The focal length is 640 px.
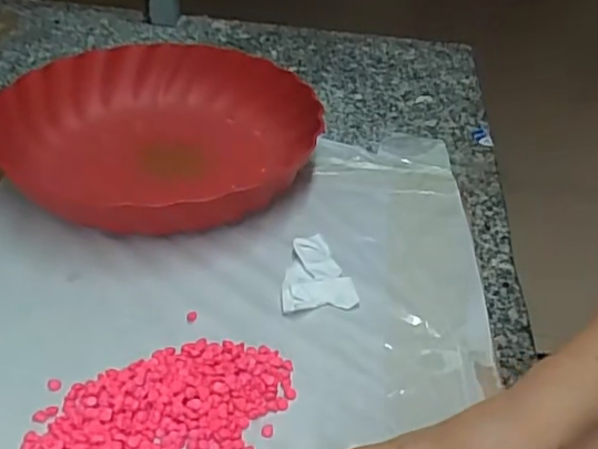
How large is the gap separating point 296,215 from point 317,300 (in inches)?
3.84

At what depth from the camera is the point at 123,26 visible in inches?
31.53

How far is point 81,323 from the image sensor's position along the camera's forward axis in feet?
1.340

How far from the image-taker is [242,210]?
1.492ft

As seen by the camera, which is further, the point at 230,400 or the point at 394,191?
the point at 394,191

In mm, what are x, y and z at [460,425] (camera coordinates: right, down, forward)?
(67, 83, 253)

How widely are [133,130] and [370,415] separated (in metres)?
0.355

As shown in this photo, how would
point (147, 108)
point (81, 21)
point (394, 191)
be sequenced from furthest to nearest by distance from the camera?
1. point (81, 21)
2. point (147, 108)
3. point (394, 191)

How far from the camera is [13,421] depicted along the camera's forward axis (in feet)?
1.156

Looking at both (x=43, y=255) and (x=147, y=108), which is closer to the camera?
(x=43, y=255)

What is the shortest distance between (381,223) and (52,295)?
238mm

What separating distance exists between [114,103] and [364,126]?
0.232 meters

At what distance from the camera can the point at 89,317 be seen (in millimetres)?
412

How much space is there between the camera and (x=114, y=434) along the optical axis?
331mm

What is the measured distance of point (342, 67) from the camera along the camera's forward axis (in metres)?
0.749

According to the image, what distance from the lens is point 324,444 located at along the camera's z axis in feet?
1.111

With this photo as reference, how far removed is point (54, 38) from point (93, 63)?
20.4 cm

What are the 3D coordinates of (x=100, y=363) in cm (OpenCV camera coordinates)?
(-11.6, 8.2, 38.5)

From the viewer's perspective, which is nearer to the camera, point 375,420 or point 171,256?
point 375,420

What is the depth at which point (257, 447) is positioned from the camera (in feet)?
1.099

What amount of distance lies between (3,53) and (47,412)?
1.647 ft

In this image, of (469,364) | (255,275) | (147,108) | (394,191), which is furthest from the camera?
(147,108)

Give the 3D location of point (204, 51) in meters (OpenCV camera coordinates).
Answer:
(-0.085, -0.159, 0.614)
